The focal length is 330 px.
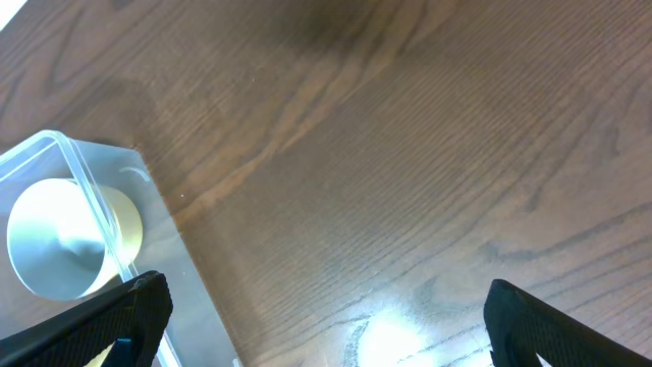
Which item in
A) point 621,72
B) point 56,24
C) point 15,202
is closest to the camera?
point 621,72

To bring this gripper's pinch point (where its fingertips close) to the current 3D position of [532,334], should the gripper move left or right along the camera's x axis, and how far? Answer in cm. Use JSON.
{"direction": "right", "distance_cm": 4.7}

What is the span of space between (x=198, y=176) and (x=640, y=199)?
401 millimetres

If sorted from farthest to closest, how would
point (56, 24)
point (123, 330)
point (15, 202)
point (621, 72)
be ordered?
point (56, 24) > point (15, 202) > point (621, 72) > point (123, 330)

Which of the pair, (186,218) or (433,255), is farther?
(186,218)

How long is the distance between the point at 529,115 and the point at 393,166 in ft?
0.399

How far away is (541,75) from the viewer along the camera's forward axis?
0.909ft

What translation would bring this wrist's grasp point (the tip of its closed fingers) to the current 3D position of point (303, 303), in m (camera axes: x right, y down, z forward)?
(-0.020, 0.087, 0.238)

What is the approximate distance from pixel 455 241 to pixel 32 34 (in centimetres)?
53.8

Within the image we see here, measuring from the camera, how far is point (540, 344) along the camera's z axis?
0.071 metres

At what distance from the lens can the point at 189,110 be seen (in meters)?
0.354

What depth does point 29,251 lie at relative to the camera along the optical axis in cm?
33.6

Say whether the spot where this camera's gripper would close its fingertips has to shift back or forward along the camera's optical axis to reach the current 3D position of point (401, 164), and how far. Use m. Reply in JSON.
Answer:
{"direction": "forward", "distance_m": 0.212}

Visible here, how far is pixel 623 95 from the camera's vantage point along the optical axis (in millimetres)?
264

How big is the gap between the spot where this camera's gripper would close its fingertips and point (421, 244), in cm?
23.0

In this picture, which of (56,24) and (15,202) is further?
(56,24)

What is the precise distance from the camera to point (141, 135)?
369mm

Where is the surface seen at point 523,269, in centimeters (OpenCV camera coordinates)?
(17.4, 7.6, 28.6)

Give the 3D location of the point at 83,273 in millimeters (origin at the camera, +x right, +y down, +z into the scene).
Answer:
(-255, 97, 348)

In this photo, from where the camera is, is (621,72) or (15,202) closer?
(621,72)

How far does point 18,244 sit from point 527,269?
1.593 ft

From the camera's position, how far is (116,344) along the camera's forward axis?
3.05 inches

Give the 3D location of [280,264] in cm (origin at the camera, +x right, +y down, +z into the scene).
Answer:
(-4.3, 8.4, 33.7)

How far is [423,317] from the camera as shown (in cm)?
30.7

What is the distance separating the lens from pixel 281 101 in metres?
0.330

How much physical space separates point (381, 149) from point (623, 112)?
0.641 feet

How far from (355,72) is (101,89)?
295mm
